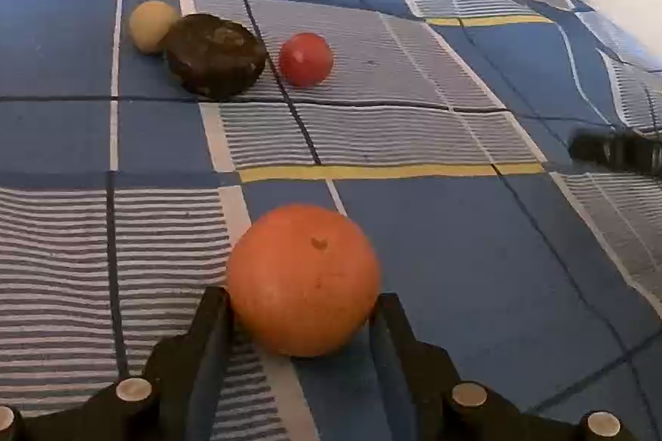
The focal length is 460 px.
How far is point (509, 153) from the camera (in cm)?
22.3
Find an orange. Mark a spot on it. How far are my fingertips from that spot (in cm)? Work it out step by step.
Where the fingertips would meet: at (297, 301), depth ~ 13.1 cm
Orange: at (303, 279), depth ~ 10.3 cm
Forward = object depth - fingertip depth = 10.3 - 13.1 = -2.8 cm
Right of the fingertips ~ 0.1 cm
Down from the fingertips ~ -1.3 cm
Total distance = sqrt(forward**2 + right**2 + down**2) = sqrt((-2.8)**2 + 0.1**2 + (-1.3)**2) = 3.1 cm
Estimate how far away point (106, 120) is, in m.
0.165
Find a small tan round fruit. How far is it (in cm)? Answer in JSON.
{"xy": [153, 25], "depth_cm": 19.0}
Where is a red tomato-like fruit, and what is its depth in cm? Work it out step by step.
Pixel: (305, 59)
Edges: (278, 72), (331, 49)
Size in the image = sqrt((331 - 278)**2 + (72 - 49)**2) = 58 px
True size ~ 2.6 cm
Depth = focal length * true size / size in the image = 460 * 2.6 / 58 = 20.6 cm
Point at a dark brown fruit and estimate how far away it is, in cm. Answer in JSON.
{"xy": [214, 64], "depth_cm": 18.1}
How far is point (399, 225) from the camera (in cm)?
16.5
